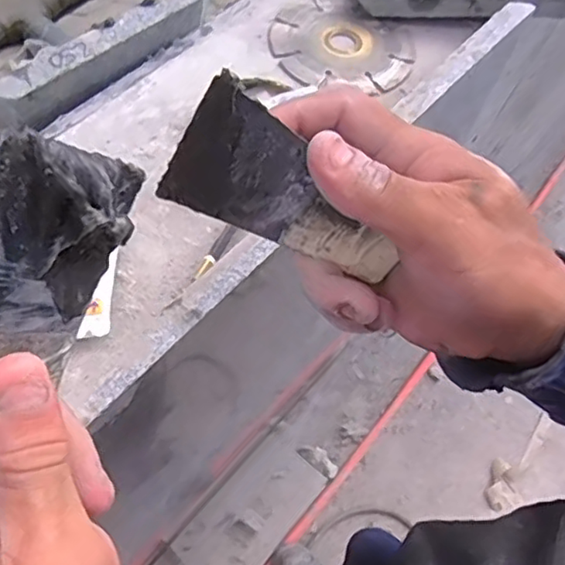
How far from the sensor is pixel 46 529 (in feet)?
0.505

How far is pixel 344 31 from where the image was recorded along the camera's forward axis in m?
0.475

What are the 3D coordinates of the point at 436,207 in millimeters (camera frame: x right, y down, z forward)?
(53, -26, 216)

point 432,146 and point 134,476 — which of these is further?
point 134,476

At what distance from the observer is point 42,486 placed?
0.157 meters

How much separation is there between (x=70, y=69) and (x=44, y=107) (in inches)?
1.19

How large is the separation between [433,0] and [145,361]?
35.5 cm

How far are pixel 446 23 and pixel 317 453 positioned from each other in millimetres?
1116

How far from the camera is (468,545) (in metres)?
0.335

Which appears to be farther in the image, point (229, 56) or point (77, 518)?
point (229, 56)

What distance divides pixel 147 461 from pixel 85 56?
3.479 feet

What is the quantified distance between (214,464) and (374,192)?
48.74 inches

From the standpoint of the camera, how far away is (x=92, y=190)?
6.37 inches

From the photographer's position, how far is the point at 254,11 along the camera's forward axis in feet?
1.574

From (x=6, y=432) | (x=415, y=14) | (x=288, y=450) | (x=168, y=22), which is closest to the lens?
(x=6, y=432)

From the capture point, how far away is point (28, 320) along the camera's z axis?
16.7cm

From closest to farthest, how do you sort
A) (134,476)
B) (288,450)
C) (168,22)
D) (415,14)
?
(168,22), (415,14), (134,476), (288,450)

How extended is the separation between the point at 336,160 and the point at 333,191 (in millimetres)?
11

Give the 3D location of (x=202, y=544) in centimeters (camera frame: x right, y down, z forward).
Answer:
(-17.0, 55.0, 128.6)

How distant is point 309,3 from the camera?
1.597 ft

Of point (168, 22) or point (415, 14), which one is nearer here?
point (168, 22)

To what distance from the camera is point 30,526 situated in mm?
152

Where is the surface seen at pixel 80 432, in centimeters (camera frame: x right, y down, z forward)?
(-6.4, 4.7, 19.0)
